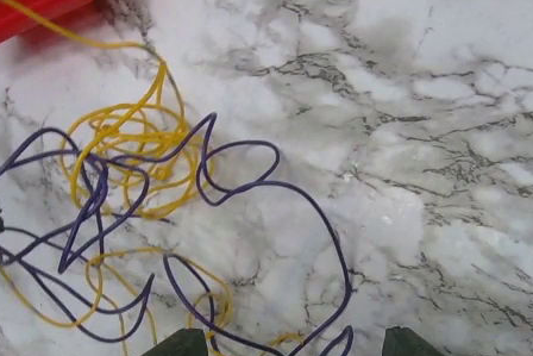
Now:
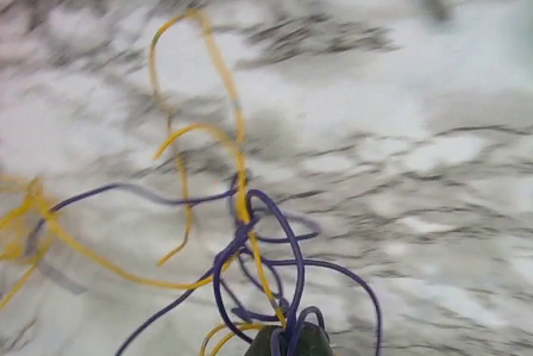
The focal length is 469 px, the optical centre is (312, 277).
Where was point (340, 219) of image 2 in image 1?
[438, 152]
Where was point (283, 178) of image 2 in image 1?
[393, 97]
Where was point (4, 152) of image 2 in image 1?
[156, 36]
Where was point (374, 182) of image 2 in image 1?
[486, 118]
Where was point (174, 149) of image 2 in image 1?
[297, 50]
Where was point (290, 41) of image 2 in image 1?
out of view
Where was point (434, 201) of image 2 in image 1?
out of view
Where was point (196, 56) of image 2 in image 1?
out of view
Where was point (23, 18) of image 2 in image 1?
out of view
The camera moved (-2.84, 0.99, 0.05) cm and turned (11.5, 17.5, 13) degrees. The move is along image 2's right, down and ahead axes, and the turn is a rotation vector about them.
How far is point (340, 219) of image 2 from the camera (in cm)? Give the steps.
In image 1: (438, 152)
Lens distortion: small
With the camera's turn undone = (438, 152) rotated by (-11.5, -17.5, -13) degrees = (272, 243)
Shift in x = 272 - 340 = -68 px
Pixels from centre = 272 - 312 = -40 px
Depth = (focal length × move right - pixels from centre × move ahead) / shift = (469 × (-2.84) - (-40) × 0.05) / (-68) = (-1331.96 - (-2)) / (-68) = -1329.96 / (-68) = 19.6 cm
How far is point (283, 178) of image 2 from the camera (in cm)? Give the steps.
In image 1: (393, 97)
Lens distortion: small
With the camera's turn undone = (393, 97) rotated by (-11.5, -17.5, -13) degrees = (219, 201)
Shift in x = 219 - 283 = -64 px
Pixels from centre = 219 - 312 = -93 px
Depth = (focal length × move right - pixels from centre × move ahead) / shift = (469 × (-2.84) - (-93) × 0.05) / (-64) = (-1331.96 - (-4.65)) / (-64) = -1327.31 / (-64) = 20.7 cm
